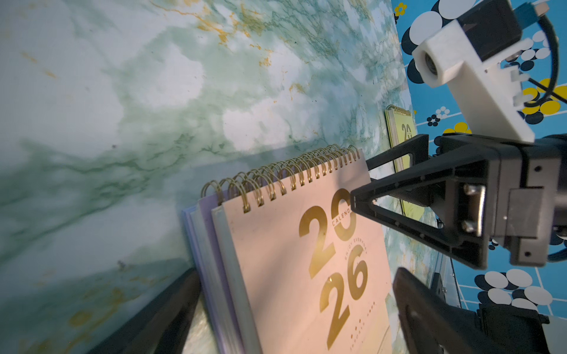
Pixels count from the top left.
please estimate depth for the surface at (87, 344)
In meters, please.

0.071m.

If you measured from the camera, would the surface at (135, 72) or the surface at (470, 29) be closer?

The surface at (135, 72).

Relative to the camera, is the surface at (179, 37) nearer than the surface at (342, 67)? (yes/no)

Yes.

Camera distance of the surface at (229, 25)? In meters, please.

0.135m.

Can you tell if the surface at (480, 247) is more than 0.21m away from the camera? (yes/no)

No.

